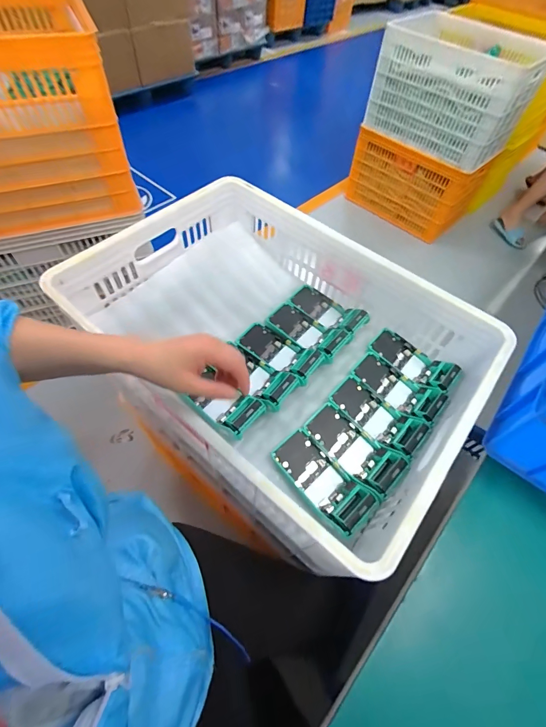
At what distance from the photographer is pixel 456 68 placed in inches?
61.14

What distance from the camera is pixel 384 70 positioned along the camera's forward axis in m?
1.744

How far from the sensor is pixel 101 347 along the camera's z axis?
37.9cm

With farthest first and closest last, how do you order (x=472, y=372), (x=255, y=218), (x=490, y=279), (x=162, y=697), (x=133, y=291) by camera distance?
1. (x=490, y=279)
2. (x=255, y=218)
3. (x=133, y=291)
4. (x=472, y=372)
5. (x=162, y=697)

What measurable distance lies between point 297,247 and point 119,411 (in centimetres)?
88.0

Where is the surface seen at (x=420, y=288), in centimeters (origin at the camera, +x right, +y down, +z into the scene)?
(27.4, -14.0, 62.7)

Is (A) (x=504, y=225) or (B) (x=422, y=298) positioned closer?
(B) (x=422, y=298)

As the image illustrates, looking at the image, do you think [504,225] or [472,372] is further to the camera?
[504,225]

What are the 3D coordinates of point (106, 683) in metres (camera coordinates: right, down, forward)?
(-0.109, 0.210, 0.221)

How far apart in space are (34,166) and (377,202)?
192.3cm

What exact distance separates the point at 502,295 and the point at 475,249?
38.3 centimetres

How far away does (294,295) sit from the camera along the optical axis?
0.777 meters

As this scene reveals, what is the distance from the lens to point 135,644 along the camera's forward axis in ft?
1.062

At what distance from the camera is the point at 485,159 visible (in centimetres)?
171.9

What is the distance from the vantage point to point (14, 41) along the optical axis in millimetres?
645

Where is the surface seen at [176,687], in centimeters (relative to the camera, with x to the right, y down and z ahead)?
(-10.3, 34.7, 36.1)

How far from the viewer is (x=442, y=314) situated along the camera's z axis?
62.4cm

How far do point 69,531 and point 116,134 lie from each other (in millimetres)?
953

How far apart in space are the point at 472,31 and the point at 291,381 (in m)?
2.393

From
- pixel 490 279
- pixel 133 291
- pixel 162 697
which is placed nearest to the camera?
pixel 162 697

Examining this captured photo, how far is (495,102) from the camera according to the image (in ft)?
5.003

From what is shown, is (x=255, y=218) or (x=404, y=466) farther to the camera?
(x=255, y=218)

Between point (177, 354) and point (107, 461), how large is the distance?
1063 mm
